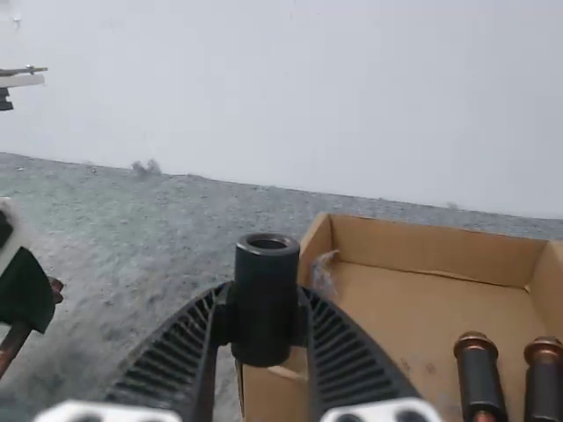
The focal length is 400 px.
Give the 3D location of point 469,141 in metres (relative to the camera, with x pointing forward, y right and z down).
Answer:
(0.391, 0.187, -0.066)

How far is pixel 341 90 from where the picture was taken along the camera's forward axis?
41.6 cm

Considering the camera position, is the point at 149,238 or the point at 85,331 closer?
the point at 85,331

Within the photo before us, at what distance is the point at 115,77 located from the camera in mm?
517

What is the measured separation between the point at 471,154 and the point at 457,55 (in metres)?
0.095

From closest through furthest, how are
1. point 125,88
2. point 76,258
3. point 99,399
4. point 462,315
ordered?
point 99,399
point 462,315
point 76,258
point 125,88

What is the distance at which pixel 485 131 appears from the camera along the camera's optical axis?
381 mm

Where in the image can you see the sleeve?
(266, 265)

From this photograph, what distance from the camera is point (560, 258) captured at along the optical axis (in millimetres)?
249

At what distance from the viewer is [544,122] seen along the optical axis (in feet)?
1.175

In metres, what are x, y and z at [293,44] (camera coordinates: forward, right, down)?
(0.415, 0.016, -0.172)

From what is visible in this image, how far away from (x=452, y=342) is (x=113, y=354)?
0.210 m

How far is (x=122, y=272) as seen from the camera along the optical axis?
0.336 meters

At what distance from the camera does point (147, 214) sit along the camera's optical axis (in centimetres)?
43.8

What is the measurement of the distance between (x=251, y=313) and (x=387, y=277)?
21.1cm

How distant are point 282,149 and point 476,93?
20.7 centimetres

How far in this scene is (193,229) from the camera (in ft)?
1.296

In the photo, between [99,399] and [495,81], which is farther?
[495,81]

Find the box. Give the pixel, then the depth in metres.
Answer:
(414,243), 0.299 metres
